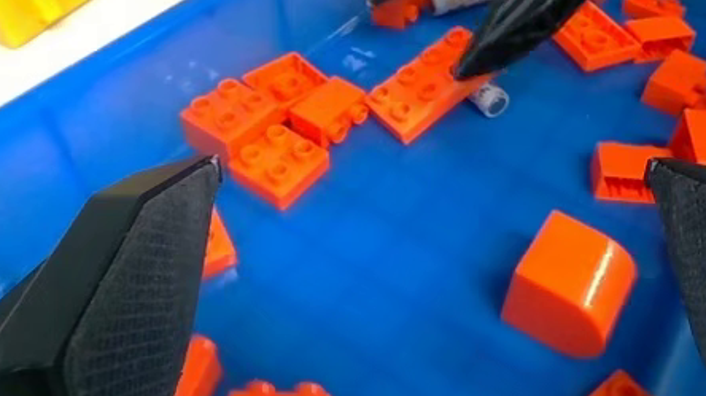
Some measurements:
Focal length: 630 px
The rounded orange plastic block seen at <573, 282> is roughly 3.4 cm across.
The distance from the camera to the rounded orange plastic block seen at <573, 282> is 19.3 cm.
